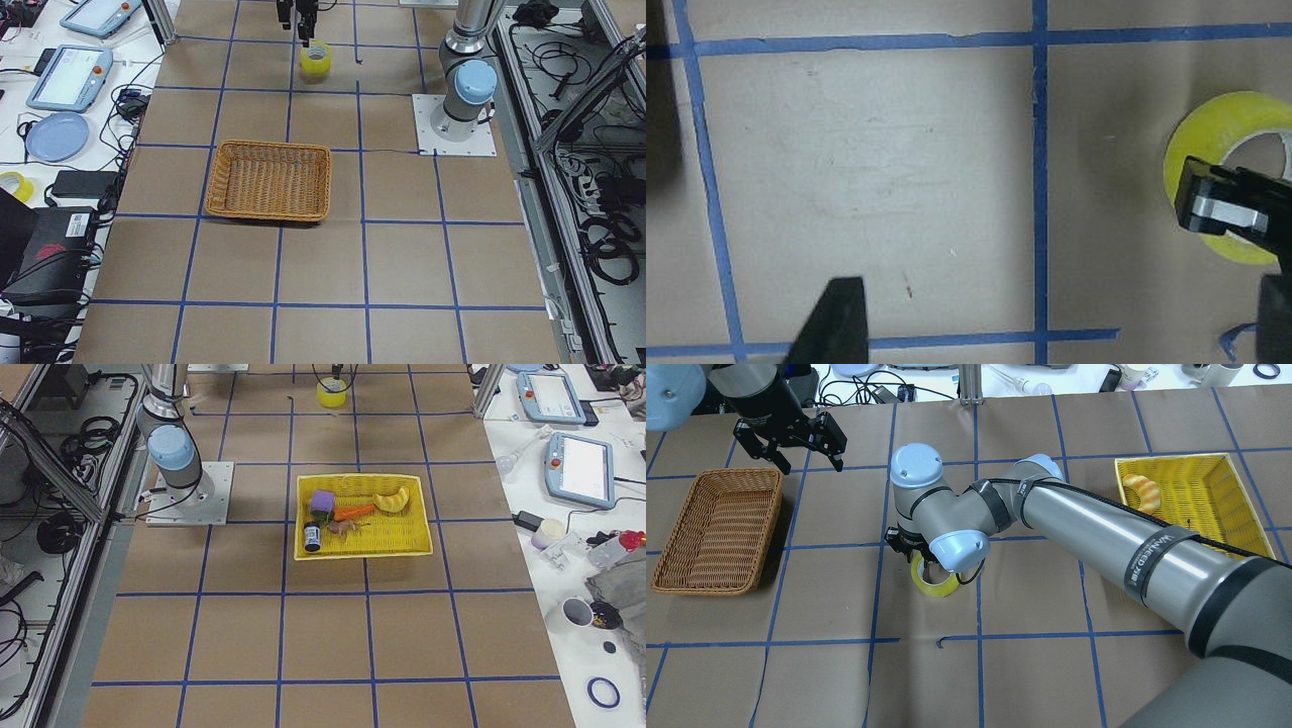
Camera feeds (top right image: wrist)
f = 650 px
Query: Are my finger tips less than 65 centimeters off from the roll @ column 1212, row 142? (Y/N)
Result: Y
